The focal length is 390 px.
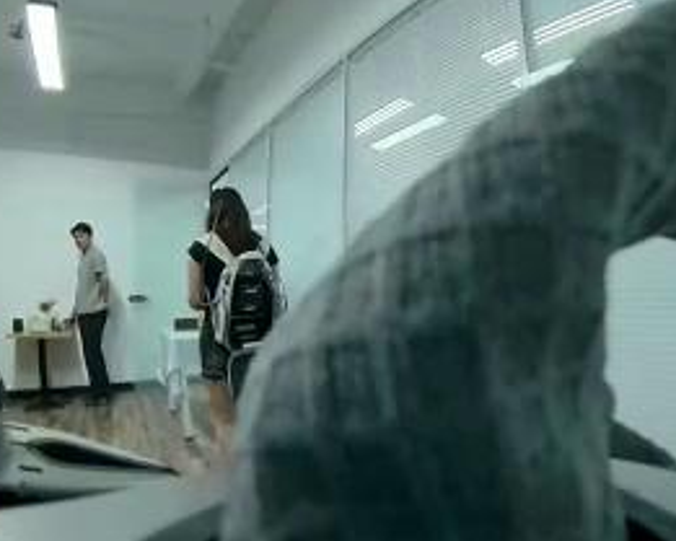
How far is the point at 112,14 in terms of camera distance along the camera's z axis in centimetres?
293.1

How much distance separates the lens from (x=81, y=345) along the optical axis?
3.85 m

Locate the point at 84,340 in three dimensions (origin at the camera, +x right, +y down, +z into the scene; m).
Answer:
(-2.648, 0.718, 3.850)

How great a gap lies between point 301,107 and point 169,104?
106.45 inches

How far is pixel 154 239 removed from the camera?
426.4cm

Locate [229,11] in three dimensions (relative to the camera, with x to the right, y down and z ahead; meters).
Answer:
(-0.965, -2.080, 2.870)

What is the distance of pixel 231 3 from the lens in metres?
2.81

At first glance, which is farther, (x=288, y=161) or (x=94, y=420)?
(x=94, y=420)

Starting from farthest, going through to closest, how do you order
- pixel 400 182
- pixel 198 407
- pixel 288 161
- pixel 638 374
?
1. pixel 198 407
2. pixel 288 161
3. pixel 400 182
4. pixel 638 374

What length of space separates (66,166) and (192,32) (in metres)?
1.95

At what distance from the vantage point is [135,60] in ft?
12.13

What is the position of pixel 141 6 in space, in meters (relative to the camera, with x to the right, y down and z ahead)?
(-1.770, -2.191, 2.890)

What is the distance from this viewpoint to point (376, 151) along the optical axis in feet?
5.76

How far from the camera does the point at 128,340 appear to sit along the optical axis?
13.484ft

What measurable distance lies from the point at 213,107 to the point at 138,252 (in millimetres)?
1903

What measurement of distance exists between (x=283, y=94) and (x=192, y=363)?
6.769 feet

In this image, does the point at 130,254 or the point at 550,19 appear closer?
the point at 550,19

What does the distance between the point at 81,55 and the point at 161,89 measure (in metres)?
1.01

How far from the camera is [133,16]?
3.00 metres

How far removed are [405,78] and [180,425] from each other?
3122 mm

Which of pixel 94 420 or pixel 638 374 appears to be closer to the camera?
pixel 638 374

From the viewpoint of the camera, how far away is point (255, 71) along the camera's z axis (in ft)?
10.94

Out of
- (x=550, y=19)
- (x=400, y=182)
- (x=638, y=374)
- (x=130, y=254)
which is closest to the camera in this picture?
(x=638, y=374)
